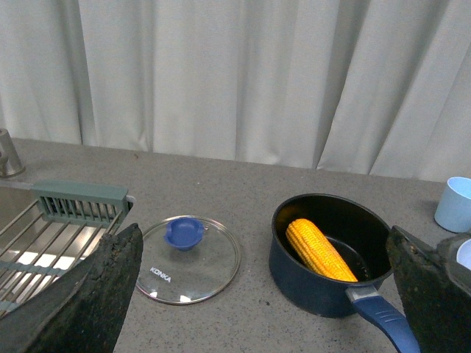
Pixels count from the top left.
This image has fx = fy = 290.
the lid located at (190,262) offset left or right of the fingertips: Left by 0.079 m.
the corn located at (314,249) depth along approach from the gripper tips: 0.232 m.
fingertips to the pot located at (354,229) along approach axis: 0.285 m.
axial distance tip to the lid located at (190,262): 0.248 m.
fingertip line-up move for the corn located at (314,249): Right by 0.103 m / down by 0.225 m.
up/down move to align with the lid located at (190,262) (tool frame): Down by 0.267 m.
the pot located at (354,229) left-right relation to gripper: Right.
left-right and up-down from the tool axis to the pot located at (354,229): Right by 0.180 m / down by 0.233 m.
